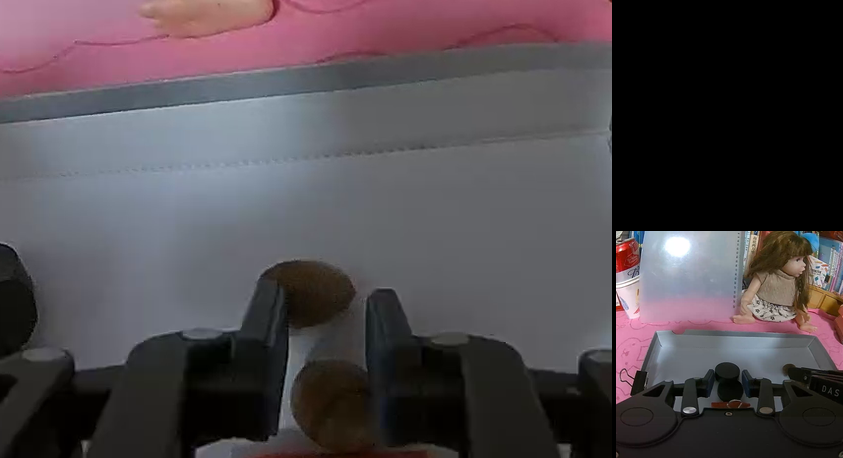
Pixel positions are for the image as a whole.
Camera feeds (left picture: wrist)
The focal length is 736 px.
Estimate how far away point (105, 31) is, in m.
0.298
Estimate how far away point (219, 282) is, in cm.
19.4
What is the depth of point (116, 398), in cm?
7.7
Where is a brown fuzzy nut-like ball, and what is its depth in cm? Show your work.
Location: (315, 287)
Opposite edges: (295, 260), (331, 320)
Size in the image = sqrt((331 - 295)^2 + (320 - 260)^2) = 70 px
Physical size ≈ 1.8 cm
Depth = focal length * physical size / size in the image = 736 * 1.8 / 70 = 18.9 cm
